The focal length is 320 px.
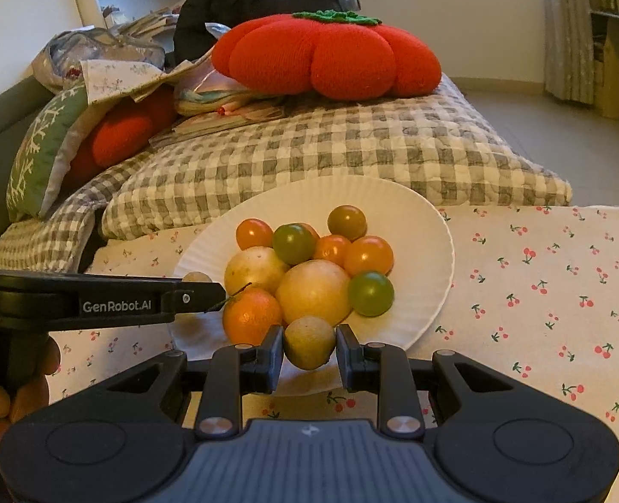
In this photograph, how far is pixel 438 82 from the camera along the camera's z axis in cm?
39.1

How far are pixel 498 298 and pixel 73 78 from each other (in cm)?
104.5

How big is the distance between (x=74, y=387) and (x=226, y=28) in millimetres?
664

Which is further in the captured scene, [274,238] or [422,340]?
[274,238]

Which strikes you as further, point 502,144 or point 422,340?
point 502,144

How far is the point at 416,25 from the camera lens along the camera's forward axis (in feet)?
5.25

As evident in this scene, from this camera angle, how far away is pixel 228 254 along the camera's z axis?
269 millimetres

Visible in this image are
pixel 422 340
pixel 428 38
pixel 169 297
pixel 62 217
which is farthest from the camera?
pixel 428 38

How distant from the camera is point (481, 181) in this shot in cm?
27.3

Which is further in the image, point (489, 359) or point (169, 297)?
point (489, 359)

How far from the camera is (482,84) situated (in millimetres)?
1702

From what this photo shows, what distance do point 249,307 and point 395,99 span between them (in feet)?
1.15

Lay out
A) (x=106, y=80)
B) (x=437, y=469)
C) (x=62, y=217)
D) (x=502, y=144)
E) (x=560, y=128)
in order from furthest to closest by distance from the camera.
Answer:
(x=560, y=128) > (x=106, y=80) > (x=62, y=217) > (x=502, y=144) > (x=437, y=469)

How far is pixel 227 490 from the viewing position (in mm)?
39

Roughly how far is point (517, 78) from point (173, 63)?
206.4 cm

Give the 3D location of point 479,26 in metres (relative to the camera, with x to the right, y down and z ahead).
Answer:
(1.090, -1.459, 1.447)

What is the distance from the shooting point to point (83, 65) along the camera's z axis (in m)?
0.44

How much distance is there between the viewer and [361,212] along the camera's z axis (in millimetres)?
247

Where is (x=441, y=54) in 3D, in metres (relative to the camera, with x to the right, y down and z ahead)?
(0.868, -1.310, 1.680)

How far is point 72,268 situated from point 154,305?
349mm

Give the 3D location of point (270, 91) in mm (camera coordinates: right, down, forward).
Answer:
(-52, -217, 393)

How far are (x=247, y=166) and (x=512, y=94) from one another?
2.14 meters

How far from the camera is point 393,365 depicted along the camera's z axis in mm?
84
